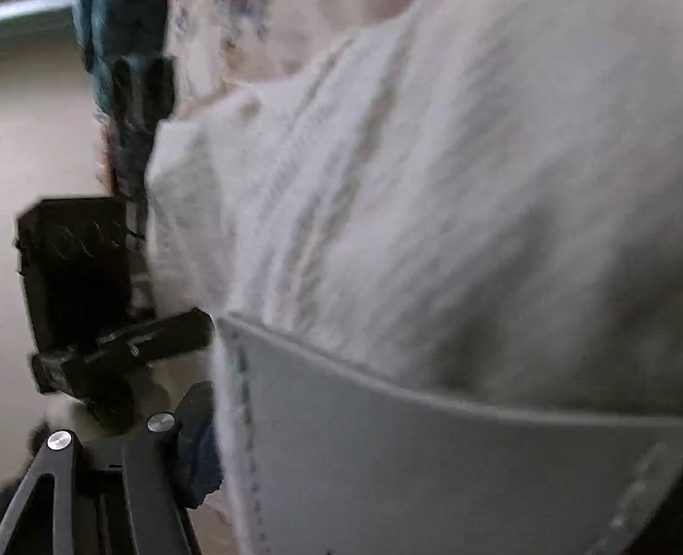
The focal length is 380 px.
which farther pixel 259,68 vs pixel 165,101: Pixel 165,101
deeper of pixel 340,16 and pixel 110,9: Pixel 110,9
pixel 153,59 observed depth: 59.9 cm
3D distance between pixel 110,9 and pixel 153,59: 24.0 cm
pixel 146,89 camera range: 59.9 cm
pixel 160,95 depth estimate: 61.4 cm
